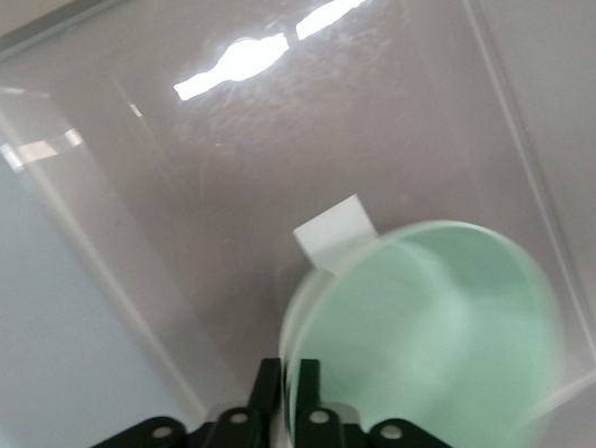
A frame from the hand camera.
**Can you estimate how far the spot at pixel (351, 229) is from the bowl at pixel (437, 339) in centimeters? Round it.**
7 centimeters

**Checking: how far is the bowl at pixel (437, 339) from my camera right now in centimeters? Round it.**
It's about 20 centimeters away.

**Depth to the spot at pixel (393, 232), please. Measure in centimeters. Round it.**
About 21 centimeters from the camera.

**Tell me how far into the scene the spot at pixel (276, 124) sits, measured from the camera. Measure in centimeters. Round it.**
Somewhere near 20 centimeters.

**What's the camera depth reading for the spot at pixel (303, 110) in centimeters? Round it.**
Estimated at 20 centimeters.

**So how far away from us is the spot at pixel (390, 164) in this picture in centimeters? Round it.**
It's 21 centimeters away.

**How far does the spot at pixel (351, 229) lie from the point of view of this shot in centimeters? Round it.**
That's 21 centimeters.

